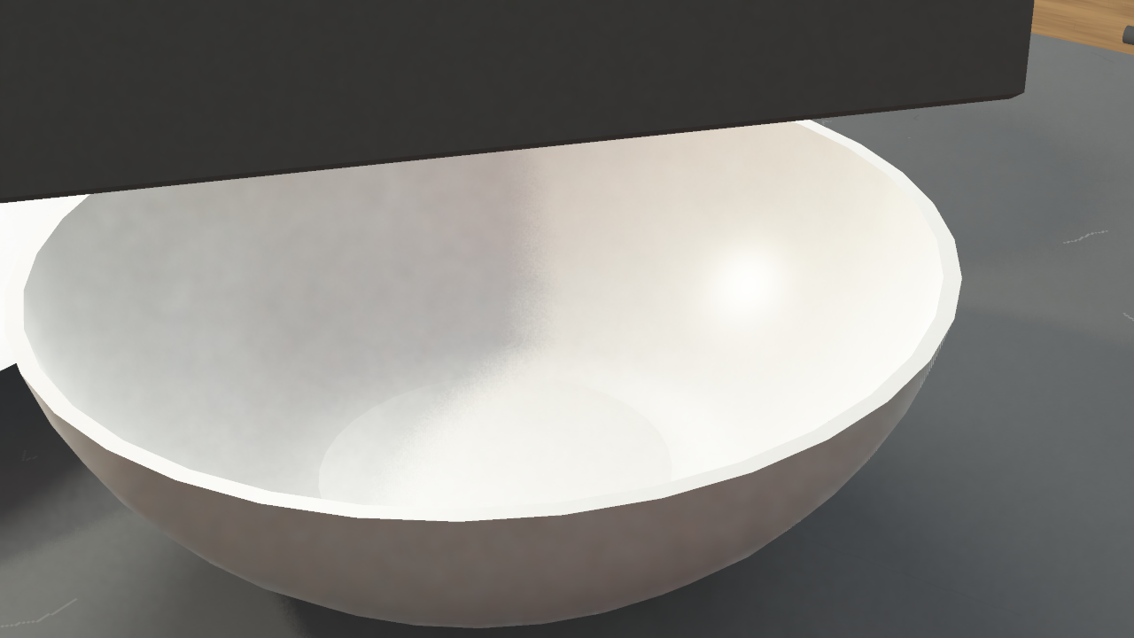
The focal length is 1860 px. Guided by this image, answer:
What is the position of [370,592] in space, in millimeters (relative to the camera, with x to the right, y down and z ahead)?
(-28, 39, 267)

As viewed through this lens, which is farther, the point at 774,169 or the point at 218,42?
the point at 774,169

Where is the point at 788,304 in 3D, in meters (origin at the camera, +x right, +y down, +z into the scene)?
(0.043, -0.003, 0.358)

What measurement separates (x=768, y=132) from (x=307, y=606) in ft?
0.430

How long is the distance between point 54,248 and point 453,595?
0.361 ft

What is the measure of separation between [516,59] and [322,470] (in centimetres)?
17.9

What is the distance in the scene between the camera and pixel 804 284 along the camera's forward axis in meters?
0.357

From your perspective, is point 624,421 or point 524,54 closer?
point 524,54

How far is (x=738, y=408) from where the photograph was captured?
1.151 feet

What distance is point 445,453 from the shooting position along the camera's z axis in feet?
1.138

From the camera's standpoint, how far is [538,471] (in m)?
0.341

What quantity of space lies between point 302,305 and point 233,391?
0.028 metres

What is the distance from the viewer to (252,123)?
0.572ft

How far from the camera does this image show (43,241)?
12.80 inches

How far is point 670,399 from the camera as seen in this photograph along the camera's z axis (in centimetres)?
36.0

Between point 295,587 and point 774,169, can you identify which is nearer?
point 295,587

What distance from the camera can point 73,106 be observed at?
0.170 meters

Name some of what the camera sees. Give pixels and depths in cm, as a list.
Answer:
- bowl (491, 362): 37.4 cm
